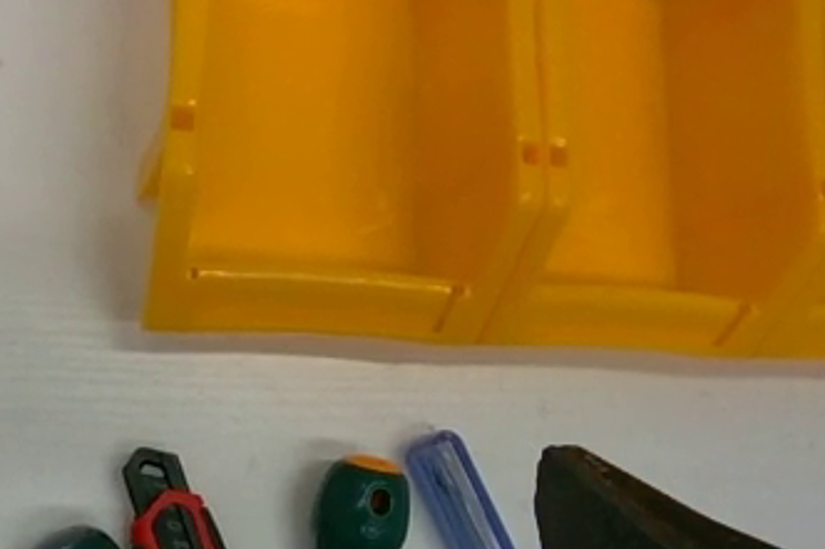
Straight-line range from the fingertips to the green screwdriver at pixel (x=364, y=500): 7.2 inches.
